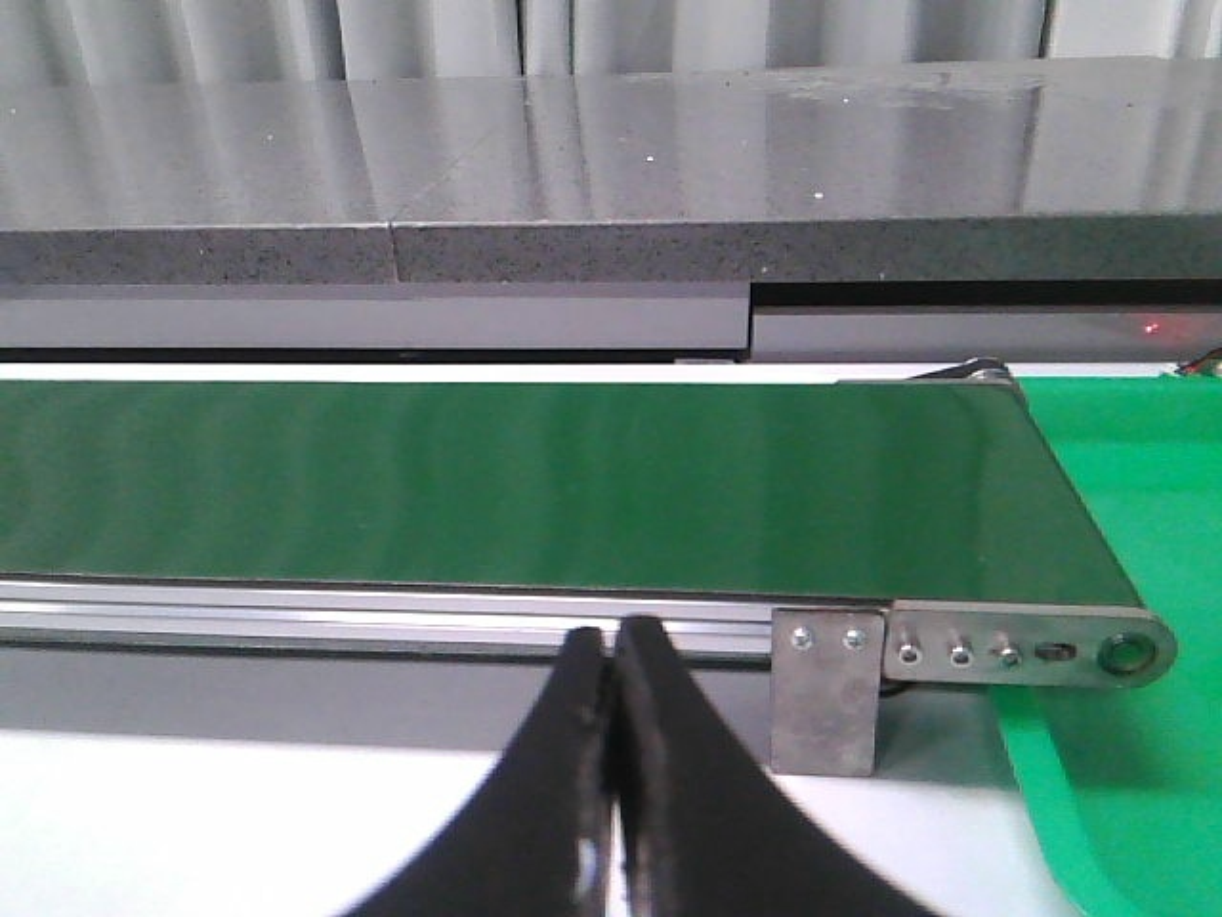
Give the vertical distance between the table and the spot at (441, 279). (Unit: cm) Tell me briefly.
It's 6.0 centimeters up.
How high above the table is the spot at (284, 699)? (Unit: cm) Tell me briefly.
It's 0.0 centimeters up.
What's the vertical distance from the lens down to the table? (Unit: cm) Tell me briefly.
It's 25.7 centimeters up.
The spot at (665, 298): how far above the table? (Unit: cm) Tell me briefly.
Its height is 4.2 centimeters.
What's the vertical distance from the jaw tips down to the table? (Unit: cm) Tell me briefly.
I'd estimate 17.3 centimeters.
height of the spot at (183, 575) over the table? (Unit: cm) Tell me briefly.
Its height is 7.1 centimeters.
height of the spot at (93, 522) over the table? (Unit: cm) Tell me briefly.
It's 7.1 centimeters up.
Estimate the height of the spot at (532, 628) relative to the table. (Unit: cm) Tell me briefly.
It's 5.7 centimeters up.
